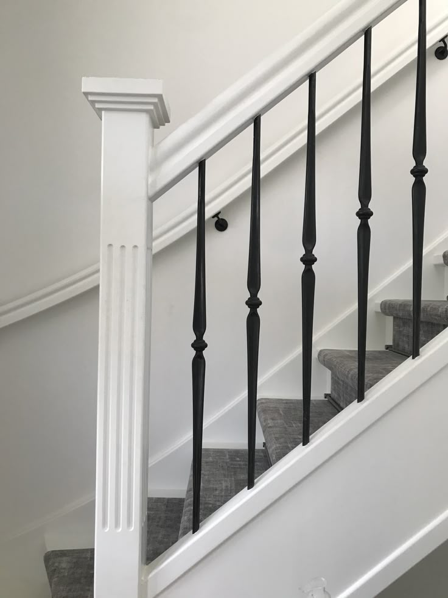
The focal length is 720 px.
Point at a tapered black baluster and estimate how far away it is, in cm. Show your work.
Pixel: (252, 300)
Opposite edges: (249, 486), (255, 117)
Size in the image = sqrt((255 - 249)^2 + (486 - 117)^2) = 369 px
True size: about 77.9 cm
Distance from the camera = focal length * true size / size in the image = 720 * 77.9 / 369 = 152.0 cm
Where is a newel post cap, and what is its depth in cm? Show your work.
Pixel: (128, 97)
Opposite edges: (82, 86), (168, 105)
Size in the image = sqrt((168 - 82)^2 + (105 - 86)^2) = 88 px
True size: about 17.5 cm
Distance from the camera = focal length * true size / size in the image = 720 * 17.5 / 88 = 143.2 cm
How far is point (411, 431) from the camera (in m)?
1.51
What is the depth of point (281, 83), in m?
1.49
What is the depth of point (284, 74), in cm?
149.3
